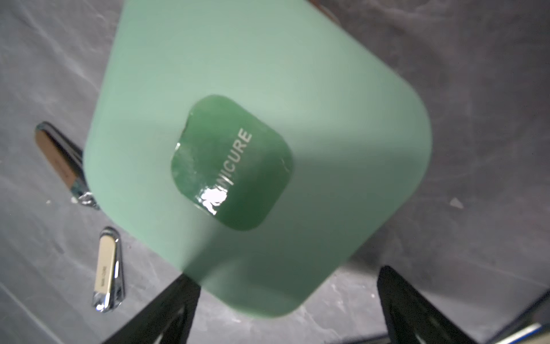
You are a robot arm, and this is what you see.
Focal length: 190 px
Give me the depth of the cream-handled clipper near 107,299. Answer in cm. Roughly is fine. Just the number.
13
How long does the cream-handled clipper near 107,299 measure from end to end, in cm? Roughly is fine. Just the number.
6
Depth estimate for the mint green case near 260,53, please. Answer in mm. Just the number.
52
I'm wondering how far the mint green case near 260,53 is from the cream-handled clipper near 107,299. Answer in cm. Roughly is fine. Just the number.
17
